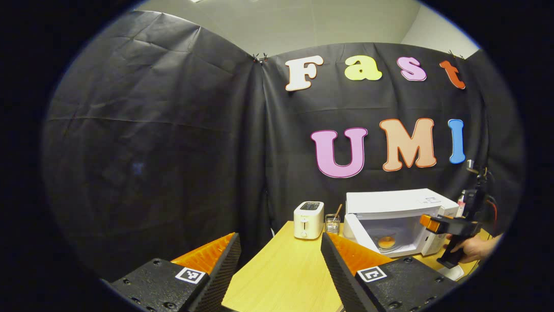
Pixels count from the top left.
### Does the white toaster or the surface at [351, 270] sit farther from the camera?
Looks like the white toaster.

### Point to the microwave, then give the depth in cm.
[393, 215], 36.5 centimetres

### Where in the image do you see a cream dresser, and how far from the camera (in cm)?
I don't see the cream dresser anywhere in the frame.

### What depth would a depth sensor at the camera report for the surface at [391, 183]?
Around 69.0 centimetres.

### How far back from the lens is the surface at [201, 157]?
Approximately 59.9 centimetres.

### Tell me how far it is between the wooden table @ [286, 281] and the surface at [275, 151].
Close to 79.1 centimetres.

